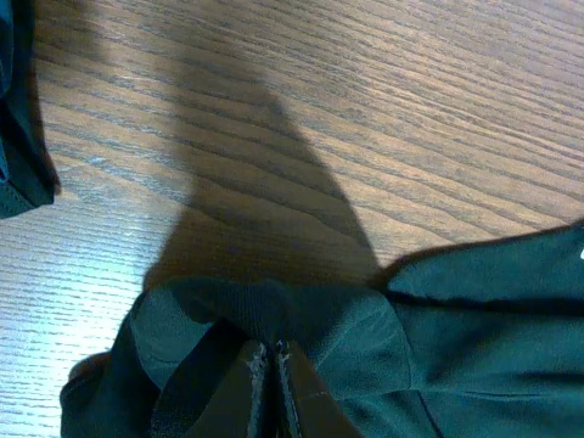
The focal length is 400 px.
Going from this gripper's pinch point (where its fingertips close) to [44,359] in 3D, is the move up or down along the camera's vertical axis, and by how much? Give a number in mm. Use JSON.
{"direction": "down", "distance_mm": 42}

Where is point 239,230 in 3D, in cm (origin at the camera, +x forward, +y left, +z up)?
(22.7, 3.1, -0.7)

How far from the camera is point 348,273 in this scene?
9.79 inches

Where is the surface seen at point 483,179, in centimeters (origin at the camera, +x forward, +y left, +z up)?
(26.7, -12.6, 2.6)

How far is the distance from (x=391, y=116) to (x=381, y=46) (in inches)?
1.62

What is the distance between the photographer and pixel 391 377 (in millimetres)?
248

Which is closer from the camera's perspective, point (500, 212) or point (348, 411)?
point (348, 411)

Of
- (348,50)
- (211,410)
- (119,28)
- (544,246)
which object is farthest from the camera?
(544,246)

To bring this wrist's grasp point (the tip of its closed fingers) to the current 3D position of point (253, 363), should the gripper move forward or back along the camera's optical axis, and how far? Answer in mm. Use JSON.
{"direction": "back", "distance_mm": 17}

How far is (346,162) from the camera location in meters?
0.240

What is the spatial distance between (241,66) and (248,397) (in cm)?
19.1

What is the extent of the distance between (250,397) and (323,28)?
0.704 ft

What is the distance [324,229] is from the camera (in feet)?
0.791

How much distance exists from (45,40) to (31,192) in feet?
0.254

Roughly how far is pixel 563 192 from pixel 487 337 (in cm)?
11.8

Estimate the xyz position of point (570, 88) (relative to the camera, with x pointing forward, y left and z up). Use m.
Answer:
(0.278, -0.190, 0.090)

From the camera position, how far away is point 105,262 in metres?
0.209

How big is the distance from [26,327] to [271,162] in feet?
0.526

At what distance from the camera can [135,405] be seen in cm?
19.4

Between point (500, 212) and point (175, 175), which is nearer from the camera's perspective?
point (175, 175)

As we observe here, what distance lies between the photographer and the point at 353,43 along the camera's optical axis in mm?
233

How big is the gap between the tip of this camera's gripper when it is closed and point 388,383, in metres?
0.180

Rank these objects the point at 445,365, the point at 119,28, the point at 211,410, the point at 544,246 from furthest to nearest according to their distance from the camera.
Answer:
the point at 544,246 > the point at 445,365 > the point at 119,28 > the point at 211,410

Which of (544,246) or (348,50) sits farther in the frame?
(544,246)

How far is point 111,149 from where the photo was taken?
20.4 centimetres

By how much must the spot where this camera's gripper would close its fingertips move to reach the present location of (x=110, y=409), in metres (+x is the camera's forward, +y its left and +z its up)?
(0.097, 0.085, -0.062)

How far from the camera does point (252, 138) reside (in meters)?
0.223
